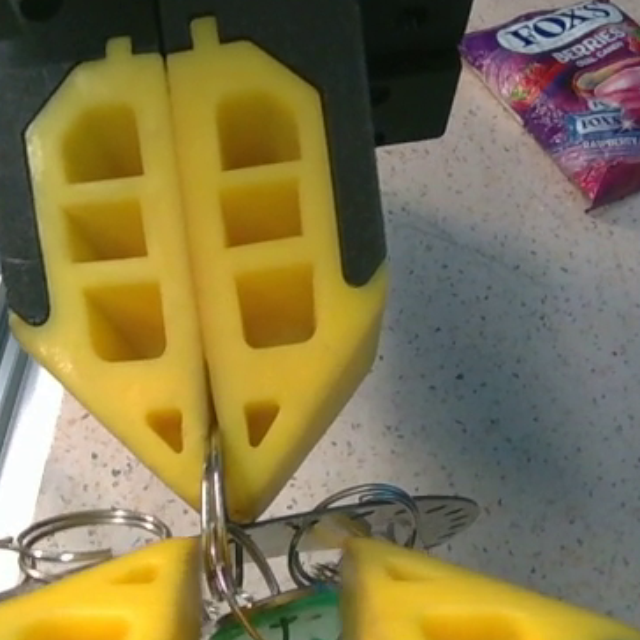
Lining my fingers up with the candy bag at pixel <623, 116> takes a sideways move of 211 mm to the right.
The forward offset of the candy bag at pixel <623, 116> from the gripper's fingertips along the gripper's pointing direction is 347 mm.
